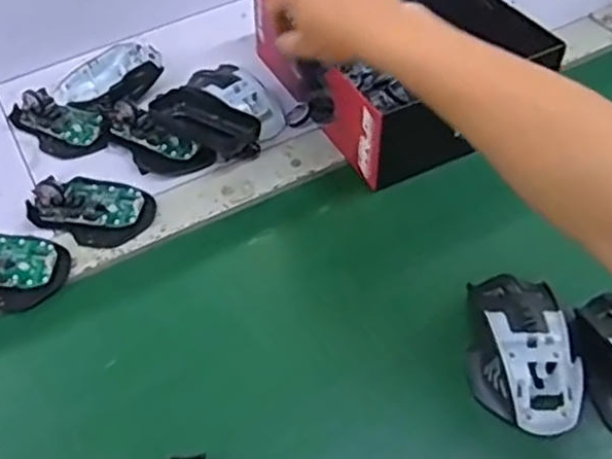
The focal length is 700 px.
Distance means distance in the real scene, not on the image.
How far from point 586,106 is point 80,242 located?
40.4cm

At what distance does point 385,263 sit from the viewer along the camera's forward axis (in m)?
0.640

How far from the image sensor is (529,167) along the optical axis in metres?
0.433

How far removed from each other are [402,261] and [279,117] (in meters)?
0.183

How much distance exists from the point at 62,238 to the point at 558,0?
0.605 metres

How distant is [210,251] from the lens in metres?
0.619

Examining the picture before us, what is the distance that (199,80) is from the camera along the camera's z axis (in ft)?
2.308

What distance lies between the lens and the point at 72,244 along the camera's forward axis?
0.600 m

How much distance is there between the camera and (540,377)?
0.505m

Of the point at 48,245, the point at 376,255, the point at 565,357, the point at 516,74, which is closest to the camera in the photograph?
the point at 516,74

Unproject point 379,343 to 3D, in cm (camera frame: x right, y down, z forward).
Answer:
(6.0, 9.7, 63.5)

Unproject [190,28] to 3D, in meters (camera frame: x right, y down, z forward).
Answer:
(-0.144, -0.251, 0.855)

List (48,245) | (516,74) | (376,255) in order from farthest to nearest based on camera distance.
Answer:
(376,255), (48,245), (516,74)

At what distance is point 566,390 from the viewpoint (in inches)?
19.99

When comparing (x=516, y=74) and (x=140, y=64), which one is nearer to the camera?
(x=516, y=74)

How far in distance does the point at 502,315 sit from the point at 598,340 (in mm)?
61

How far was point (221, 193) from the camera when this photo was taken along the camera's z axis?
63.6cm

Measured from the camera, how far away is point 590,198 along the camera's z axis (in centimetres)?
40.2

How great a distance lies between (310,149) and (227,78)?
0.112 meters

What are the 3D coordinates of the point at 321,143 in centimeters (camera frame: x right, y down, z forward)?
(1.3, -8.2, 67.5)

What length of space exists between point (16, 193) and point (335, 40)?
33.7 cm

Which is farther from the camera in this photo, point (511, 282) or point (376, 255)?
point (376, 255)
